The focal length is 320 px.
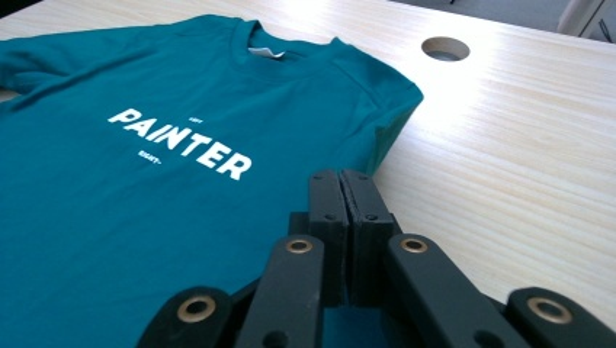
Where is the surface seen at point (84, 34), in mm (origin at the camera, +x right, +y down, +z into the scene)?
(-263, -166, 370)

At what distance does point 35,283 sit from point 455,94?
348mm

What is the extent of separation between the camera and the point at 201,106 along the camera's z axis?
287 mm

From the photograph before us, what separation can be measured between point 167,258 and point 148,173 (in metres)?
0.077

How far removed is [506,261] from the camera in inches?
7.50

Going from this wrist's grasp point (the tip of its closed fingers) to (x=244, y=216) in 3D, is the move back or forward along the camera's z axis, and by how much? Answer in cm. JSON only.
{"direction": "forward", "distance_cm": 9.8}

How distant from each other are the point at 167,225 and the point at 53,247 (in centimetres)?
7.7

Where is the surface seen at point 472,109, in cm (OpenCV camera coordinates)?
(14.5, -5.7, 27.6)

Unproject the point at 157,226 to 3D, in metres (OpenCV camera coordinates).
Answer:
(-0.100, 0.035, 0.210)

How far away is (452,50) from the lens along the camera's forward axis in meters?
0.341

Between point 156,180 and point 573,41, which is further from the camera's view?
point 573,41

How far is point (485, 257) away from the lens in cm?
19.3

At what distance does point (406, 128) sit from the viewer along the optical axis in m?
0.265

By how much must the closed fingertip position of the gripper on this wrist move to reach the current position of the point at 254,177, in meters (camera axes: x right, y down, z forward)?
(-0.047, -0.004, 0.117)

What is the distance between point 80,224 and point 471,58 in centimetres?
37.7

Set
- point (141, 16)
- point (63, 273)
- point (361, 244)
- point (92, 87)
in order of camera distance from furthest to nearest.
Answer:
1. point (141, 16)
2. point (92, 87)
3. point (63, 273)
4. point (361, 244)

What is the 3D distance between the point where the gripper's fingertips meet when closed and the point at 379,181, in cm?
12.7

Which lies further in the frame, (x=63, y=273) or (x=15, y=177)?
(x=15, y=177)

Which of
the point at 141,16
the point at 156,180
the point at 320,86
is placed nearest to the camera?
the point at 156,180

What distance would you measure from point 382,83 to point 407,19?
0.149 metres

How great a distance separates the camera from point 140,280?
18.9 cm

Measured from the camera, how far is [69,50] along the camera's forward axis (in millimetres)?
338

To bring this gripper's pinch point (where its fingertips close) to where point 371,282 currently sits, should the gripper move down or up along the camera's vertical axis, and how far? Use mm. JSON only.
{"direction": "down", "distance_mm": 22}

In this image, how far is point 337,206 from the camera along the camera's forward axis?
0.088 m

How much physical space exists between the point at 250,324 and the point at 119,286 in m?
0.178

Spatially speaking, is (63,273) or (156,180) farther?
(156,180)

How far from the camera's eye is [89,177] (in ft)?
0.796
